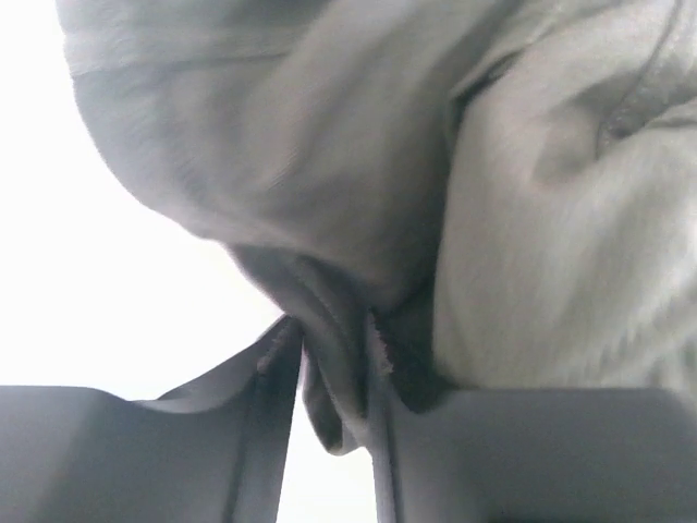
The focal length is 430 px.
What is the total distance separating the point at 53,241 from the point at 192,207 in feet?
0.128

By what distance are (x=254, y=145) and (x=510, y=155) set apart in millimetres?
65

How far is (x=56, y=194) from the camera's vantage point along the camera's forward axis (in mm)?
112

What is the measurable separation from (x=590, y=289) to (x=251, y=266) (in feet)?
0.293

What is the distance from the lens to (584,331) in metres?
0.082

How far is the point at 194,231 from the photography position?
12.3 centimetres

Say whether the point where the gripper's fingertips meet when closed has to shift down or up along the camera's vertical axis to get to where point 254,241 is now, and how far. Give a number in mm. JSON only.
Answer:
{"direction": "up", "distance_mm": 24}

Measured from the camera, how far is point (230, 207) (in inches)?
4.51

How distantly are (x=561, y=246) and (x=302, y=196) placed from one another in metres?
0.065

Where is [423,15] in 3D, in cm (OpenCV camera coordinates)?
(2.0, -6.3, 10.6)

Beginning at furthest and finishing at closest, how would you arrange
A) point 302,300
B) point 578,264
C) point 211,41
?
point 302,300 → point 211,41 → point 578,264

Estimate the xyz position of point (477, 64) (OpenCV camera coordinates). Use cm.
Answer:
(3.5, -5.3, 11.1)

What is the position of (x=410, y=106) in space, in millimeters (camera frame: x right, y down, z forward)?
(17, -42, 113)

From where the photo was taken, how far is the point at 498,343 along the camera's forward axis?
88 mm

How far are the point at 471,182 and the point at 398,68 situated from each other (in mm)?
36

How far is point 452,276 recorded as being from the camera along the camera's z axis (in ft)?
0.333

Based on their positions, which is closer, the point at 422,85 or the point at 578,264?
the point at 578,264

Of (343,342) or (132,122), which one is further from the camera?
(343,342)

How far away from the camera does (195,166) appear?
11.3cm

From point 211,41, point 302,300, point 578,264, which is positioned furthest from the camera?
point 302,300

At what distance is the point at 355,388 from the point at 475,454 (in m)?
0.106

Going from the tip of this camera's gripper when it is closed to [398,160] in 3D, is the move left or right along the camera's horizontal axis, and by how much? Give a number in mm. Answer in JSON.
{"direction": "right", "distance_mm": 20}

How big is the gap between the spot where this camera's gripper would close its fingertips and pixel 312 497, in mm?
85

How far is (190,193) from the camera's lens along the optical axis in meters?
0.114

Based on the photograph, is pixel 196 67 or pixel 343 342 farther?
pixel 343 342

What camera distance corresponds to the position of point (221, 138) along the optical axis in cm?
11.3

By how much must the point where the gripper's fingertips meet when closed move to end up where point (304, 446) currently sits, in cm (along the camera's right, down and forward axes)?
(-1.0, 5.4, 1.7)
